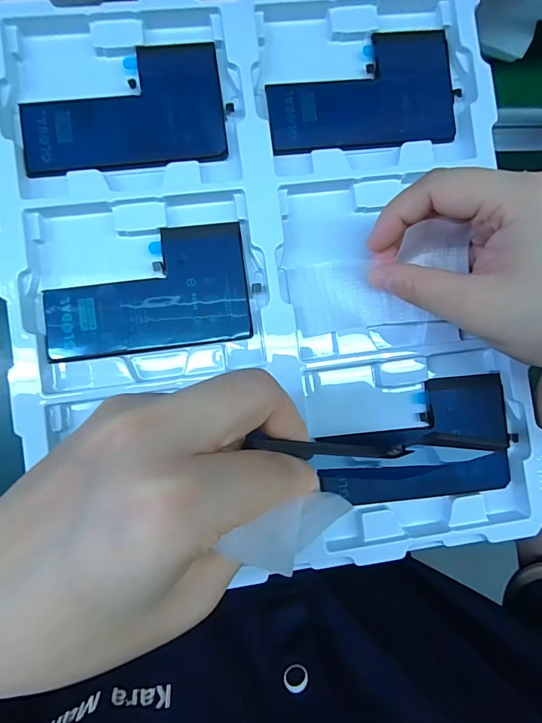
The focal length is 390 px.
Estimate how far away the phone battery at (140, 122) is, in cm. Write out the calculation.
Edges: (20, 119), (222, 100)
Real span ≈ 11.2 cm
Span in pixels = sqrt((222 - 20)^2 + (119 - 100)^2) = 203 px
Depth = focal length * real span / span in pixels = 390 * 11.2 / 203 = 21.5 cm
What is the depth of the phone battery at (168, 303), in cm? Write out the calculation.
Edges: (43, 306), (247, 279)
Real span ≈ 11.2 cm
Span in pixels = sqrt((247 - 43)^2 + (306 - 279)^2) = 206 px
Depth = focal length * real span / span in pixels = 390 * 11.2 / 206 = 21.2 cm
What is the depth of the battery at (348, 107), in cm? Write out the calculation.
Edges: (266, 99), (451, 85)
Real span ≈ 10.7 cm
Span in pixels = sqrt((451 - 266)^2 + (99 - 85)^2) = 186 px
Depth = focal length * real span / span in pixels = 390 * 10.7 / 186 = 22.4 cm
